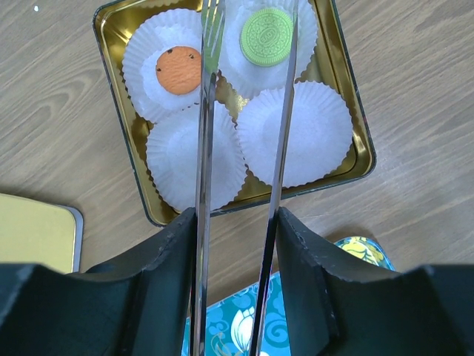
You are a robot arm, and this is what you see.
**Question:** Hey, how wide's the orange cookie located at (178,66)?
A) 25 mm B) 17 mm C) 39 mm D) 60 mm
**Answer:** C

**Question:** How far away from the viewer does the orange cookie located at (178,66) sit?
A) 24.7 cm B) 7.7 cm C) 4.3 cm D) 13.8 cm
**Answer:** A

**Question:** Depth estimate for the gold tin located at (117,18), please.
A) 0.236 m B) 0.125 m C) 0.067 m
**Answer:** A

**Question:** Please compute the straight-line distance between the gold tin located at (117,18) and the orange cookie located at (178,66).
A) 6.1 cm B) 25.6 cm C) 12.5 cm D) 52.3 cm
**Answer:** A

